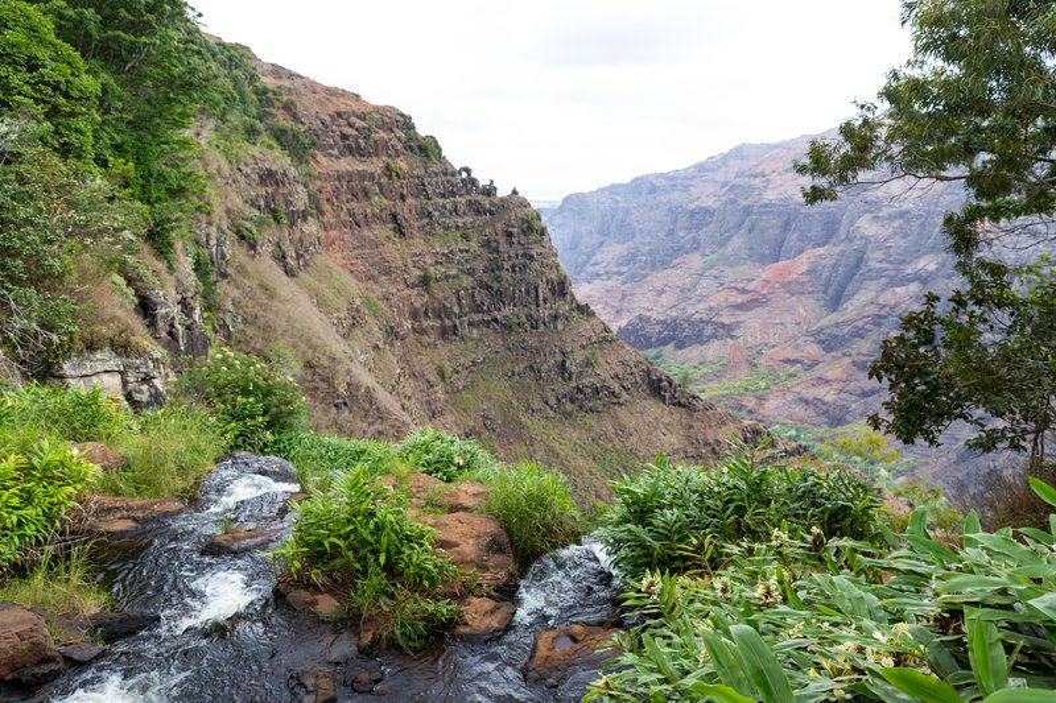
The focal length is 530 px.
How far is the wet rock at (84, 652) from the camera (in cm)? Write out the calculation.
Edge pixels: (62, 656), (104, 649)
True span ≈ 30.8 cm
Span in pixels = √((104 − 62)² + (656 − 649)²) = 43 px
Depth = focal length × true span / span in pixels = 530 × 30.8 / 43 = 379.6 cm
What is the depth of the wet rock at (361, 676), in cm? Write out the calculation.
Edge pixels: (343, 676), (382, 676)
True span ≈ 27.7 cm
Span in pixels = 382 − 343 = 39 px
Depth = focal length × true span / span in pixels = 530 × 27.7 / 39 = 376.4 cm
